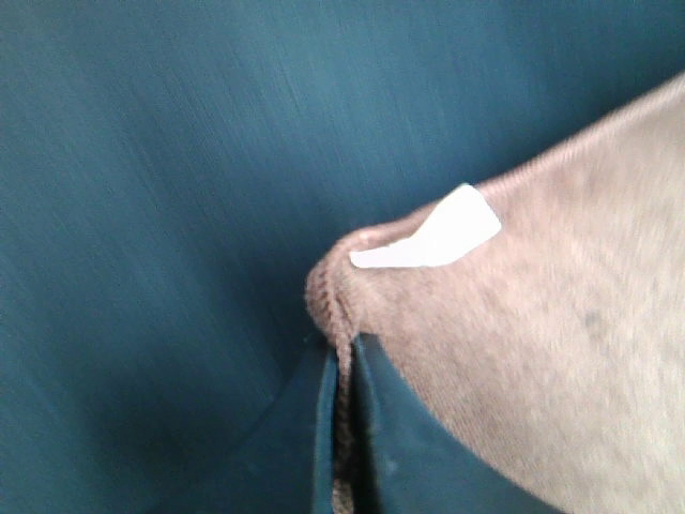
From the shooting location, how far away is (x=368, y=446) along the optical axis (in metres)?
0.077

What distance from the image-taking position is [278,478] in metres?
0.066

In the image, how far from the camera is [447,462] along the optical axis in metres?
0.070

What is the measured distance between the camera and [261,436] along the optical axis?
7.7 centimetres

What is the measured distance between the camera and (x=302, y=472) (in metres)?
0.067

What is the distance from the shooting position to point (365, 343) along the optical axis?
0.358ft

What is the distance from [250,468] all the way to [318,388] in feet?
0.078

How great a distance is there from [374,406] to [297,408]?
1.2 cm

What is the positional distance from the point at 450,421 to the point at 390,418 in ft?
0.321

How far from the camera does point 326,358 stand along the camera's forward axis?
0.335ft

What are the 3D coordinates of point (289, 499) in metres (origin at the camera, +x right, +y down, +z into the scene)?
(-0.006, 0.030, 0.061)

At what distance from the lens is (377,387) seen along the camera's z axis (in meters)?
0.091

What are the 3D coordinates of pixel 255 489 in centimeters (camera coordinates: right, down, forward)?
(-1.0, 3.0, 6.3)

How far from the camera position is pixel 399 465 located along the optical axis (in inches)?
2.72

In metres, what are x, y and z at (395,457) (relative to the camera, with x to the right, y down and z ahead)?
(0.007, 0.030, 0.071)
